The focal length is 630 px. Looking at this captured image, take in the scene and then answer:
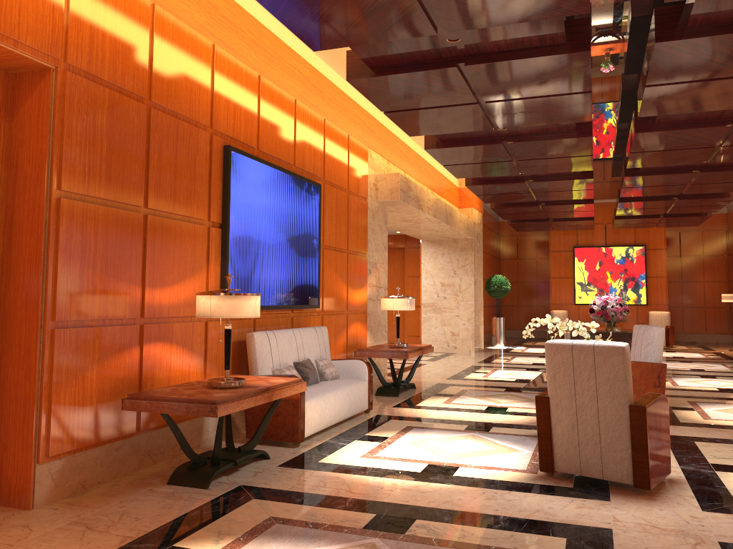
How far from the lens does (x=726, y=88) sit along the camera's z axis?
20.1 ft

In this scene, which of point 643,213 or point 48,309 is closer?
point 48,309

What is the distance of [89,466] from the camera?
410 cm

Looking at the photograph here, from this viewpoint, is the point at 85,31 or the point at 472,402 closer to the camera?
the point at 85,31

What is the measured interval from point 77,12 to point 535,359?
11.6m

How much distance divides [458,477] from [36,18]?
3975mm

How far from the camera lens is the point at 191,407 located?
3927 millimetres

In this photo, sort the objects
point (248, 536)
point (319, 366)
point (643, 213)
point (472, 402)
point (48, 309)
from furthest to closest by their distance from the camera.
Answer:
point (643, 213)
point (472, 402)
point (319, 366)
point (48, 309)
point (248, 536)

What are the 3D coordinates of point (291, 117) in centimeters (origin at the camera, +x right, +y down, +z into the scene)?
(-81, -143, 688)

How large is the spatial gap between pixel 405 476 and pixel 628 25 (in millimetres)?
5246

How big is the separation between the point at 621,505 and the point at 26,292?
3.80 meters

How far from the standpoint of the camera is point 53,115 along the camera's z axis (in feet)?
12.7

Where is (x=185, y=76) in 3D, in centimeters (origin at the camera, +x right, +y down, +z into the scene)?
(-146, -138, 509)

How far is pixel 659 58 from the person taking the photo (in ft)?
17.6

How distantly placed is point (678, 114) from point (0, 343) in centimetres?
705

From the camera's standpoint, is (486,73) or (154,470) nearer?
(154,470)

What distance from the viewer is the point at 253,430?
17.7ft

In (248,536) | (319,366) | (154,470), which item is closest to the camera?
(248,536)

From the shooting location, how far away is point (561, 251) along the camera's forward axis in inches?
753

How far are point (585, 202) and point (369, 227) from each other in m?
6.18

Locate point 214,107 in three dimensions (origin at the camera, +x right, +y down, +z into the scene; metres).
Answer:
(-1.31, -1.22, 5.47)

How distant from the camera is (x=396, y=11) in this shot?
14.9ft

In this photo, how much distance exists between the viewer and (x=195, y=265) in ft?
17.0
